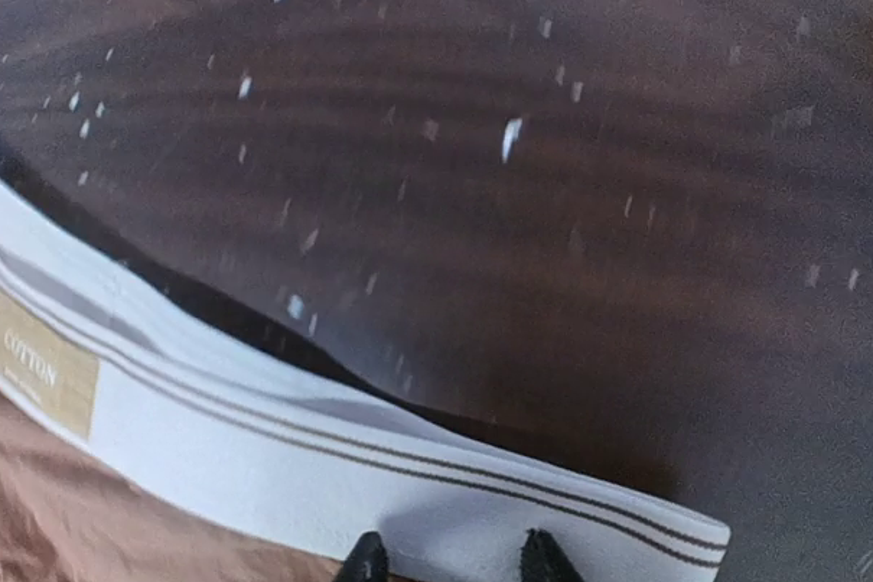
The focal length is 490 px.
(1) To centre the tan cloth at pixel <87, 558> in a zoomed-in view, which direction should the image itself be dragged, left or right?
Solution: right
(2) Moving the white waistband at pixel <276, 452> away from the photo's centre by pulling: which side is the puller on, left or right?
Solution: left
